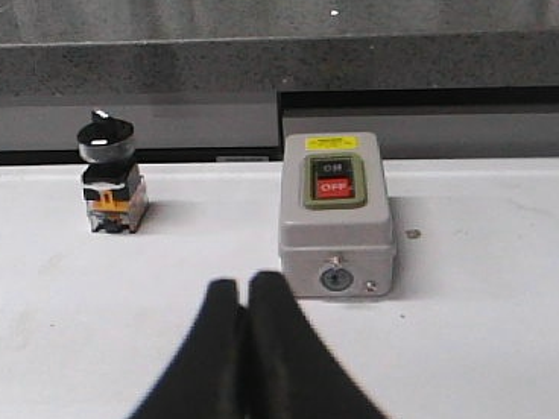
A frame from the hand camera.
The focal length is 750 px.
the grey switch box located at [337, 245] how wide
5.6 cm.
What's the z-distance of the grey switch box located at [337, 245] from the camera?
37.7 cm.
